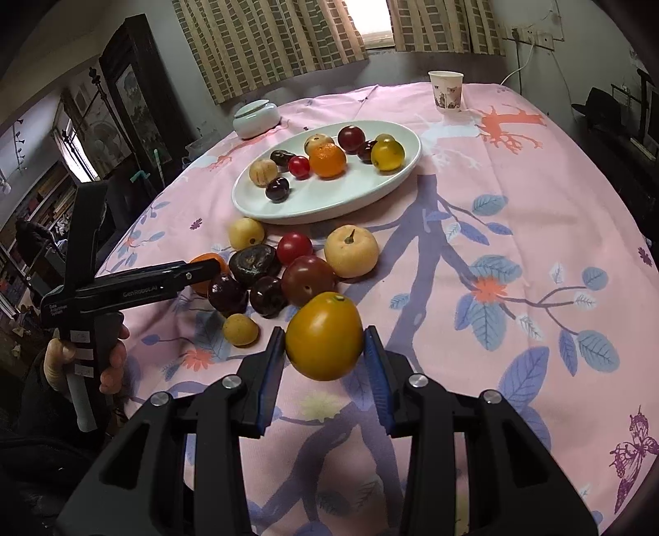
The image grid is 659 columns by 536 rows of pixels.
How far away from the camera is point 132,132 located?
4.350 ft

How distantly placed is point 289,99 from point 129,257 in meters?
1.211

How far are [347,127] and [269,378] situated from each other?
35.3 centimetres

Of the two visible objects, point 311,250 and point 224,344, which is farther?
point 311,250

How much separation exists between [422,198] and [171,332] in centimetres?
29.6

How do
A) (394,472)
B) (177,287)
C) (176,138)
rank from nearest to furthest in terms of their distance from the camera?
(394,472)
(177,287)
(176,138)

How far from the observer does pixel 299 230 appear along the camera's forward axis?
26.6 cm

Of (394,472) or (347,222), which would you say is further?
(347,222)

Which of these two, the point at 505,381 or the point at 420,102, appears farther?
the point at 420,102

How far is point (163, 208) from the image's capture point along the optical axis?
47.0cm

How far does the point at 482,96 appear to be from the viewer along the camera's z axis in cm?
41.3

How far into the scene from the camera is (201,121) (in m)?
1.393

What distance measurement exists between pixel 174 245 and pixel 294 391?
0.313 metres

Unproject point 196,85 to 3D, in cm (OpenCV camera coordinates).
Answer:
(-84.6, -120.2, 117.3)

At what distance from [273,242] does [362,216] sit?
9.8 centimetres

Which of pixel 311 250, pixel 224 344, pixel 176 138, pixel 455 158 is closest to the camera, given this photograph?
pixel 224 344

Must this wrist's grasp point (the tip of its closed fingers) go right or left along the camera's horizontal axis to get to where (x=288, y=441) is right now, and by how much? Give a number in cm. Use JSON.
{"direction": "left", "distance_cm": 2.2}

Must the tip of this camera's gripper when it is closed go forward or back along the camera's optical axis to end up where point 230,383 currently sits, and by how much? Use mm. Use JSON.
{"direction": "back", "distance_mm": 55}

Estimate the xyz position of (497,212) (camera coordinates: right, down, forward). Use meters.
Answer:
(0.165, -0.055, 0.199)

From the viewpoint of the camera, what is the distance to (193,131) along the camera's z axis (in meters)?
1.478

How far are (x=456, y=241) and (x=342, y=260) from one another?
0.326ft

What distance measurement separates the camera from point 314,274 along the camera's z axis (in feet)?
0.597

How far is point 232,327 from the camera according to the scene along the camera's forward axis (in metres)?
0.182

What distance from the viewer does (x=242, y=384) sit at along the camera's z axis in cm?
7.4

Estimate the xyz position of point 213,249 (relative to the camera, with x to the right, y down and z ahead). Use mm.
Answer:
(-139, -26, 294)

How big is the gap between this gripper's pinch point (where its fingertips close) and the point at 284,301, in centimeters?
8.3

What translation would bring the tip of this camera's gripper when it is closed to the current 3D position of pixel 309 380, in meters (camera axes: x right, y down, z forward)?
(-0.012, 0.037, 0.029)
